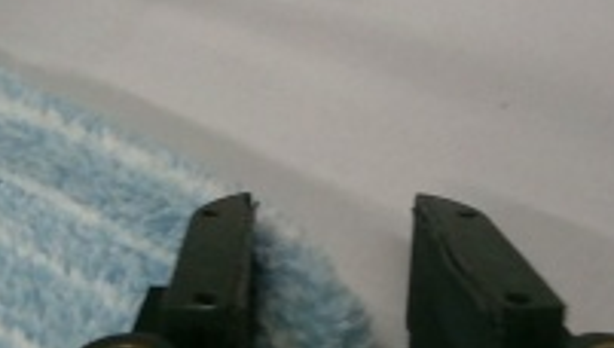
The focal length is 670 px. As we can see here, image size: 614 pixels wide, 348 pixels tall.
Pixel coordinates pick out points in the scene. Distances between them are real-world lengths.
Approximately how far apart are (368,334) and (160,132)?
78 millimetres

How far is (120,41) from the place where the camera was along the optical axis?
0.173 metres

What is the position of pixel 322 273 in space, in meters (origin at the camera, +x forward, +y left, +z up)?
(0.099, -0.002, -0.015)

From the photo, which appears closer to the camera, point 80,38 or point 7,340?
point 7,340

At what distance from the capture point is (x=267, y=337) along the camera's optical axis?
0.306 feet

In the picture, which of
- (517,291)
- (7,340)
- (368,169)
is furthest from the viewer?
(368,169)

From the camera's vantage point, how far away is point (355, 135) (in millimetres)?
135

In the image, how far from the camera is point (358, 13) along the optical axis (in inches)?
5.99

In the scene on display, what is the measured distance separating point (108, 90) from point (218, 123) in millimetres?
36

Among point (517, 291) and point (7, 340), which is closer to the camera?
point (517, 291)

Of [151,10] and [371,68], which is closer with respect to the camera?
[371,68]

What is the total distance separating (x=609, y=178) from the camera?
0.377ft

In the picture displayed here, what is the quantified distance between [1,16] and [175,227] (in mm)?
122

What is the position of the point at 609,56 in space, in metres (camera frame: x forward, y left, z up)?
(0.127, -0.056, 0.022)

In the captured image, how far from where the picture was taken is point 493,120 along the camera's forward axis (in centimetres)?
12.7

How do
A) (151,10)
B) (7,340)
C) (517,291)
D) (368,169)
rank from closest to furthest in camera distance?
1. (517,291)
2. (7,340)
3. (368,169)
4. (151,10)

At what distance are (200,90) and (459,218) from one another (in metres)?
0.084

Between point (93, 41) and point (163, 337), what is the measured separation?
0.414ft

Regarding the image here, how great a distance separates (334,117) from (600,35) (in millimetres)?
53

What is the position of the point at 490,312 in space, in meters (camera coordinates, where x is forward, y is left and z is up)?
(0.068, -0.019, -0.014)

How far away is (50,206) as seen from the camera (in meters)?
0.125

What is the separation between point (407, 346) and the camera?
0.323ft

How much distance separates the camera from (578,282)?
10.7cm
